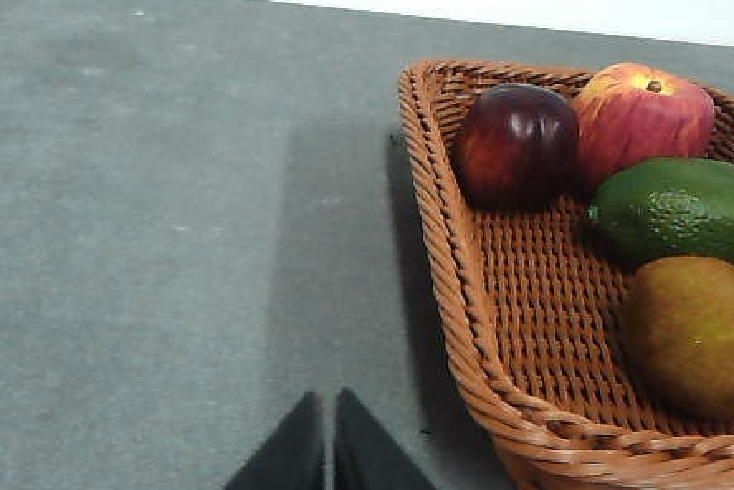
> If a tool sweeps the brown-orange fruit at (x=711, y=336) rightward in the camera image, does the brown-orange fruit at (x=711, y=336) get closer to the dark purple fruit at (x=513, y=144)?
no
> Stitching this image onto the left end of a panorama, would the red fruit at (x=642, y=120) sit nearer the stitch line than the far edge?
yes
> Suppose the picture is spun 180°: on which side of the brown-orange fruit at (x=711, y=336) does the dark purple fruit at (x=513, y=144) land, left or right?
right
